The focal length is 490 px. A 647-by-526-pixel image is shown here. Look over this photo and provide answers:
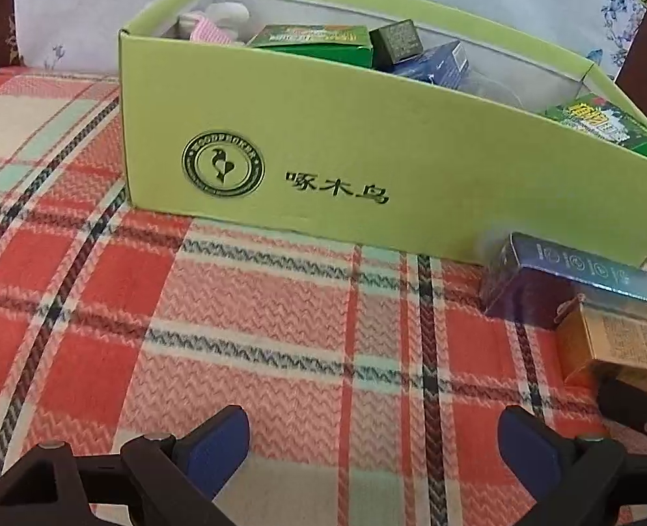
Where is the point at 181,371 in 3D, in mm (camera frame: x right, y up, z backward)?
(-52, -39, -169)

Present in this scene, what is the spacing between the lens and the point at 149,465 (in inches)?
3.33

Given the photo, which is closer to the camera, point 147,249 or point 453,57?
point 147,249

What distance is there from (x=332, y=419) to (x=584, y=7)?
324 mm

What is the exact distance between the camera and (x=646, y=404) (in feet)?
0.540

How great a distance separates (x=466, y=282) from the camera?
23.0cm

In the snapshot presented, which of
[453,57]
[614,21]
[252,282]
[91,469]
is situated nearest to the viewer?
[91,469]

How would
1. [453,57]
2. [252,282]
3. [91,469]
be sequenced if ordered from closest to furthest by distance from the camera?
[91,469] → [252,282] → [453,57]

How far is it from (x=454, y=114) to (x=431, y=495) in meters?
0.142

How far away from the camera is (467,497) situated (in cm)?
15.1

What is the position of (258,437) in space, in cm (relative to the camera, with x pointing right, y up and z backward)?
(-2.3, -5.9, -15.7)

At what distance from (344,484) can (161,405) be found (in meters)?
0.068

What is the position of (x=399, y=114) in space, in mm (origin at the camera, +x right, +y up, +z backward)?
(29, 58, -181)

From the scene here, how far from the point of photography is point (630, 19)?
0.276 metres

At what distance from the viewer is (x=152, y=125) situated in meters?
0.190

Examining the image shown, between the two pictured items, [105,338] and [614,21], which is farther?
[614,21]

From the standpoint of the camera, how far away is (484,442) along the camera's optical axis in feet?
0.553

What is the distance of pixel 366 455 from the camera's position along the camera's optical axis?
0.518 feet

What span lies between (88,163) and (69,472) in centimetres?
20.2

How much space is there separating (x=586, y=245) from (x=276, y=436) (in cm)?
17.6

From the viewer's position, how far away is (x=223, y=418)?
12.5cm

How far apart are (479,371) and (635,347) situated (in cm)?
8.1

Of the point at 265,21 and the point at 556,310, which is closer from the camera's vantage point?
the point at 556,310
